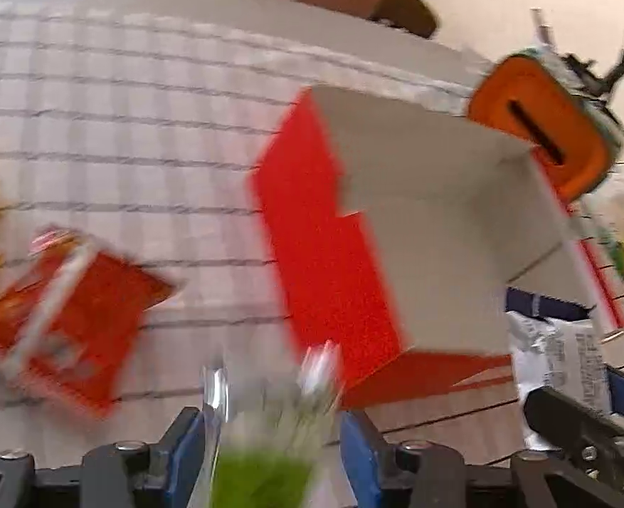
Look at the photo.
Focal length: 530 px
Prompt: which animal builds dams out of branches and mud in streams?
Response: Beavers build dams from branches and mud.

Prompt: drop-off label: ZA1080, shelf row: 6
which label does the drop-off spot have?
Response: The drop-off label is ZA1080.

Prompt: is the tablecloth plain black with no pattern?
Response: No, it's light with dark lines

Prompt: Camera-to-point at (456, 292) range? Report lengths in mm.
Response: about 501 millimeters

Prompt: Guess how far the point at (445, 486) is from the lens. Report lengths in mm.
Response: about 83 millimeters

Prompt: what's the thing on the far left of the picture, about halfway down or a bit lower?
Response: It's a shiny red packet with a pale stripe across it.

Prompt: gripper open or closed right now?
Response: Open, fingers apart

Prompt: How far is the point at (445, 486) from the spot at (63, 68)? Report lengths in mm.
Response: about 474 millimeters

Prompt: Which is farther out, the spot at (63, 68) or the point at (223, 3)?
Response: the point at (223, 3)

